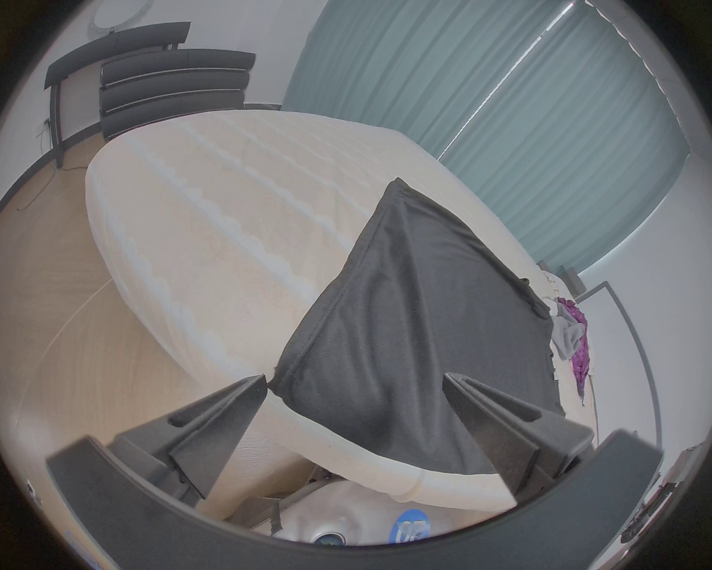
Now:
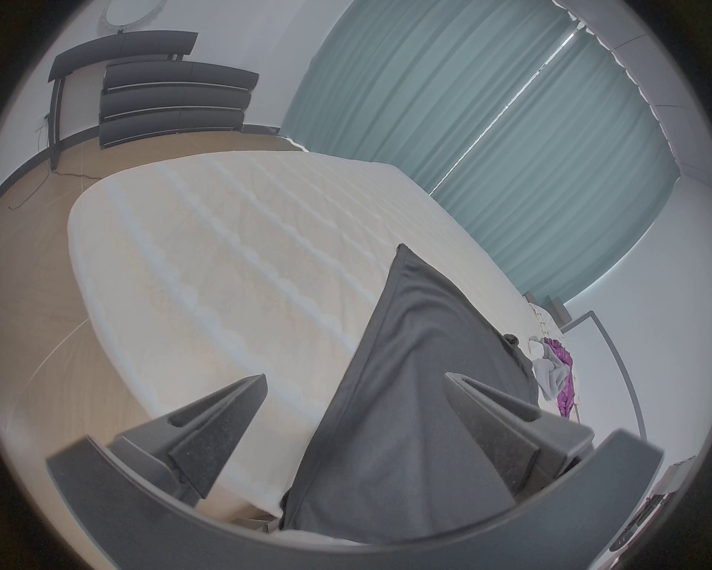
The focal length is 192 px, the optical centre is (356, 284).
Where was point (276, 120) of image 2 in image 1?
[277, 98]
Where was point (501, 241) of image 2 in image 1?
[512, 207]
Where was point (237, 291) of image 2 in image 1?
[237, 192]
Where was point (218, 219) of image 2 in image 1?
[224, 149]
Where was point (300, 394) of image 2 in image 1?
[288, 269]
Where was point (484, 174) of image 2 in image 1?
[490, 138]
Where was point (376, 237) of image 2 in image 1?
[374, 175]
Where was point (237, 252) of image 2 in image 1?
[239, 168]
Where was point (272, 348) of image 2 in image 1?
[265, 231]
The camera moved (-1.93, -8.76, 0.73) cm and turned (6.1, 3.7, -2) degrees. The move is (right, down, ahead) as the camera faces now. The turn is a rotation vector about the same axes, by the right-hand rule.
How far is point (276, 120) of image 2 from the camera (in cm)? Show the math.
In image 1: (277, 98)
Lens distortion: too large to triangulate
Estimated depth ≈ 147.9 cm
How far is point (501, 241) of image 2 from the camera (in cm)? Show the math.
In image 1: (512, 207)
Lens distortion: too large to triangulate
Estimated depth ≈ 134.7 cm
